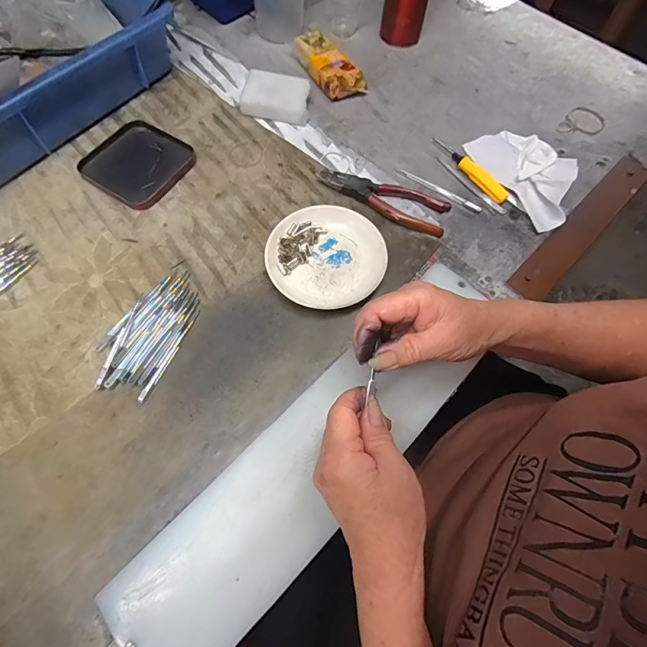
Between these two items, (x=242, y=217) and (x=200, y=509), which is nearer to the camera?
(x=200, y=509)

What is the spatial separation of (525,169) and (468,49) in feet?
0.783

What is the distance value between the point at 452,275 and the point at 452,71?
0.334 metres

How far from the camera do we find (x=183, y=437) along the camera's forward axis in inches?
12.92

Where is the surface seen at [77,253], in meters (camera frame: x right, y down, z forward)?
(-0.254, -0.072, 0.392)

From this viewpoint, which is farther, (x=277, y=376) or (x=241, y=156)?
(x=241, y=156)

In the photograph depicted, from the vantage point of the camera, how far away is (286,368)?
357 millimetres

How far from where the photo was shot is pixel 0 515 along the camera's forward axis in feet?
0.973

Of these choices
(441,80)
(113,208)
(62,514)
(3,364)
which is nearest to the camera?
(62,514)

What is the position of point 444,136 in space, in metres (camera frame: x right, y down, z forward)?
(0.148, -0.232, 0.481)

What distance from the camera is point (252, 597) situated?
280 mm

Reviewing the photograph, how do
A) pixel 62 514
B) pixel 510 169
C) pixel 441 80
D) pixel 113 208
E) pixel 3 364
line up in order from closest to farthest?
pixel 62 514
pixel 3 364
pixel 113 208
pixel 510 169
pixel 441 80

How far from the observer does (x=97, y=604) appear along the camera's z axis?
0.273m

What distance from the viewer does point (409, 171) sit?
0.460 metres

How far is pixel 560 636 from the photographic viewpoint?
0.189 meters

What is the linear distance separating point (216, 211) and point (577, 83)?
0.510 meters

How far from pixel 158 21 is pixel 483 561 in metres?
0.594

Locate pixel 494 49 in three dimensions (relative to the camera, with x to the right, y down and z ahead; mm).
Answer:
(241, -390, 552)

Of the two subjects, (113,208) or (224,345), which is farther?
(113,208)

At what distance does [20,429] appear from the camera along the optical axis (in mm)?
322

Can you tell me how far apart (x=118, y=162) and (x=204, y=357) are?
26.0cm

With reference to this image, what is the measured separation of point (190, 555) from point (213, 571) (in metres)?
0.021

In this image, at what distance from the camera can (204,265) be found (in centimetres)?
39.6
